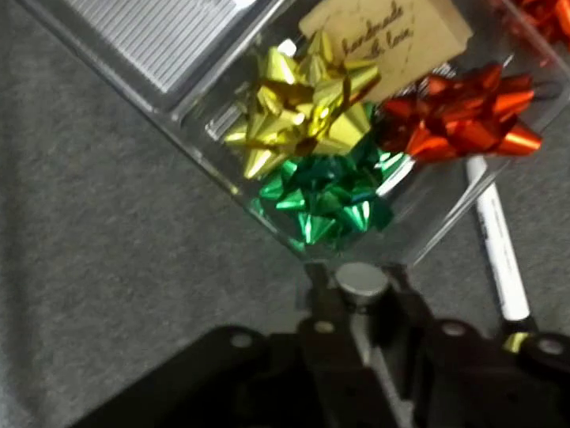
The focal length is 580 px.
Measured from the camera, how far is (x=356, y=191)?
26.5 centimetres

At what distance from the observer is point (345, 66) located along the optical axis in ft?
0.780

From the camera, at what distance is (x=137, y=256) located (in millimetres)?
285

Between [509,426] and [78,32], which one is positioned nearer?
[509,426]

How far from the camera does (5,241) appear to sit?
10.78 inches

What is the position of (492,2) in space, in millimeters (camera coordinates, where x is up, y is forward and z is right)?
(103, 294, 101)

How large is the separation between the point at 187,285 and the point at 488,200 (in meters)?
0.159

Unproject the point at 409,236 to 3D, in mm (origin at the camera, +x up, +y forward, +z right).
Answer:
(-12, 305, 64)

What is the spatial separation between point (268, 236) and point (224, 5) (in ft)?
0.370

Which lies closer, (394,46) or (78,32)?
(394,46)

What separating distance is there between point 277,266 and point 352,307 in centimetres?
14.6

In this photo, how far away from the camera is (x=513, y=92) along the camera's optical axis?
0.230 metres

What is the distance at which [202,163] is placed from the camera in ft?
0.931

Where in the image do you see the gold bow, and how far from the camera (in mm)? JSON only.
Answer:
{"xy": [307, 108], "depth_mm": 237}

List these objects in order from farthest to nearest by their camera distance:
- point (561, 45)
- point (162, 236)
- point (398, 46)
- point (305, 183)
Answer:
point (561, 45) → point (162, 236) → point (305, 183) → point (398, 46)

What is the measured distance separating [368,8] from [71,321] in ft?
0.656

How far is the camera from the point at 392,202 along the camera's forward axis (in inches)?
11.86

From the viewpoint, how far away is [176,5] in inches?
10.74
